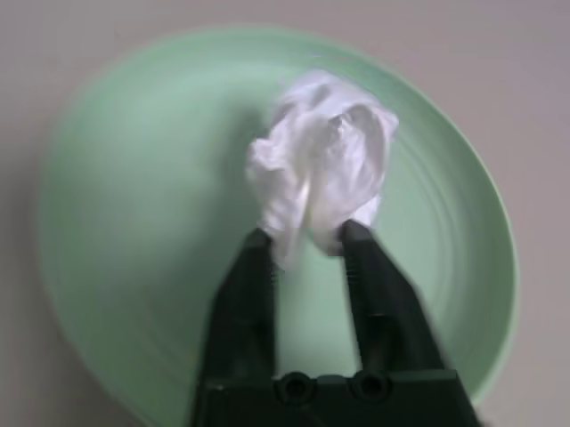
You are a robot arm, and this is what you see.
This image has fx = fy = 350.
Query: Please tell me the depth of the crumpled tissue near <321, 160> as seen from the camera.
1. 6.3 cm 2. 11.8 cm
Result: 2
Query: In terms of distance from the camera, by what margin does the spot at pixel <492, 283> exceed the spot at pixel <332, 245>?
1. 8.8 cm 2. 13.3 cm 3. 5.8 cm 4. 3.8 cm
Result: 4
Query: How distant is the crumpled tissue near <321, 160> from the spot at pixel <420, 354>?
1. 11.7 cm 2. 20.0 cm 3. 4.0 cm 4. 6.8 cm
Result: 4
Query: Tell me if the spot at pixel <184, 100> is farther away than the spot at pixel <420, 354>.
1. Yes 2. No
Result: 1
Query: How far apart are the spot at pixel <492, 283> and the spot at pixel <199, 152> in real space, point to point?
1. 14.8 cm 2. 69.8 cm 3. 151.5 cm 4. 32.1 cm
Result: 1
